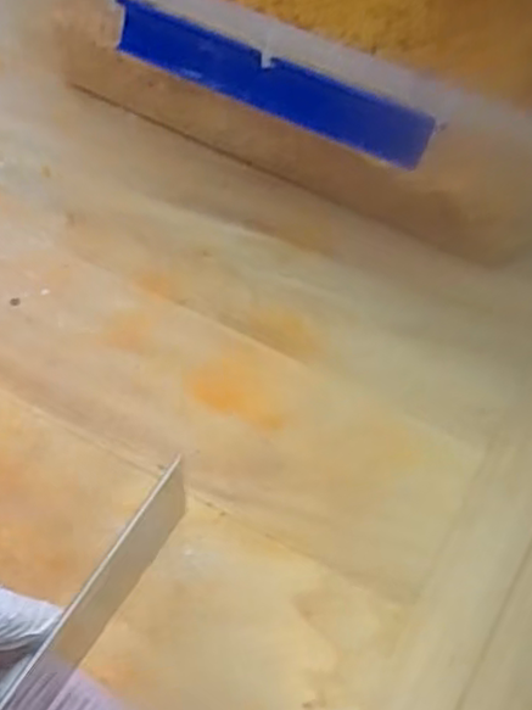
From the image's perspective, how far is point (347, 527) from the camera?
44.9cm

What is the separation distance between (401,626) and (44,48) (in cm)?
44.1

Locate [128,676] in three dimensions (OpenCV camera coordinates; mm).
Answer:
(-71, 169, 399)

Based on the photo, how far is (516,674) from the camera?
428mm

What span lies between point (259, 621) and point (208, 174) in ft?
0.924

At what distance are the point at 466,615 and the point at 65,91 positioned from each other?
16.30 inches

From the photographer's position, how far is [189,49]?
1.532ft

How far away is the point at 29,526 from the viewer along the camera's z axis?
42.9 cm

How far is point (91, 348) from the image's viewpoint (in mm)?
482

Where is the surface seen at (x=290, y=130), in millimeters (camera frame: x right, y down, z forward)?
(10, -128, 509)

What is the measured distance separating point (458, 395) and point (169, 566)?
193 millimetres

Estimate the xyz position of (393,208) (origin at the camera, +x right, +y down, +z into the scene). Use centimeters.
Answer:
(7.1, -8.2, 51.3)

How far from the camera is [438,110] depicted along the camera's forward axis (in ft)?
1.417

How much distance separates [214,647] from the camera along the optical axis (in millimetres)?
412

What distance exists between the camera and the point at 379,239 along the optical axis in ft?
1.700

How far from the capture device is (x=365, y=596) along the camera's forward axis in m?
0.432
